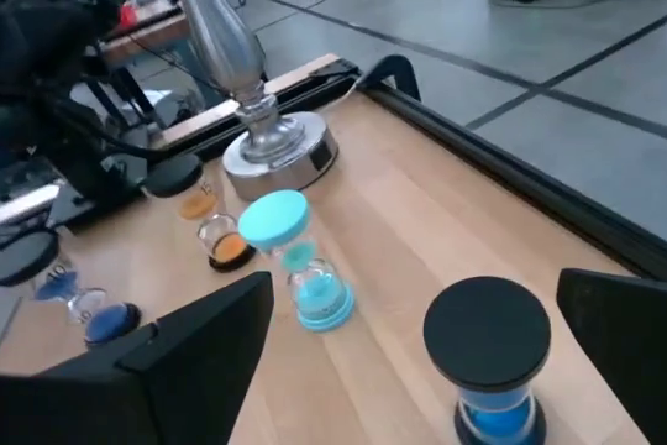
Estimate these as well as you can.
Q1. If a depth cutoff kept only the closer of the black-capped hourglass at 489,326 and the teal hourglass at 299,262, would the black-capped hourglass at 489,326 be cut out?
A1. no

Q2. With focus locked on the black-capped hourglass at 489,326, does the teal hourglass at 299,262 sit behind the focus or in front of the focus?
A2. behind the focus

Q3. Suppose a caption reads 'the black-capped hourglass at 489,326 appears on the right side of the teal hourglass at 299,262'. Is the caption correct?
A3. yes

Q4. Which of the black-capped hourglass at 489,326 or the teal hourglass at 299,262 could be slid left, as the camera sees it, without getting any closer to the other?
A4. the teal hourglass

